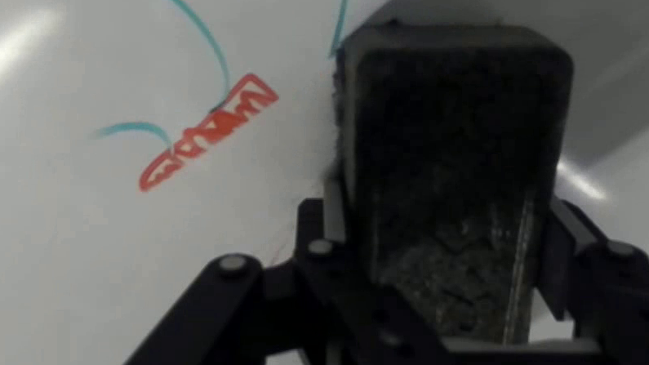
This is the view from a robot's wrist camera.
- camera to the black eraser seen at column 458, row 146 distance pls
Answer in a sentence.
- In camera coordinates, the black eraser seen at column 458, row 146 has a depth of 12.8 cm.
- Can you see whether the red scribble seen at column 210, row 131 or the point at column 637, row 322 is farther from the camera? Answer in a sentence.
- Between the point at column 637, row 322 and the red scribble seen at column 210, row 131, the one that lies farther from the camera is the red scribble seen at column 210, row 131.
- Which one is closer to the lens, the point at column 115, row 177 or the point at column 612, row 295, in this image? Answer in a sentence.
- In this photo, of the point at column 115, row 177 and the point at column 612, row 295, the one closer to the camera is the point at column 612, row 295.
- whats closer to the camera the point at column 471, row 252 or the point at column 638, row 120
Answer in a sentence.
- Of the point at column 471, row 252 and the point at column 638, row 120, nearest the camera position is the point at column 471, row 252.
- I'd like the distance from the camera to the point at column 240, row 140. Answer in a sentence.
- The point at column 240, row 140 has a depth from the camera of 15.2 cm.
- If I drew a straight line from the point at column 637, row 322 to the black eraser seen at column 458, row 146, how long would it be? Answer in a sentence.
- As the crow flies, the point at column 637, row 322 to the black eraser seen at column 458, row 146 is 5.0 cm.
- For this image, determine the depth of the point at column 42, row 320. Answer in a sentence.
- From the look of it, the point at column 42, row 320 is 16.8 cm from the camera.
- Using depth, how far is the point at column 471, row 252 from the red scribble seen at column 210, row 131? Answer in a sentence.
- distance from the point at column 471, row 252 to the red scribble seen at column 210, row 131 is roughly 7.4 cm
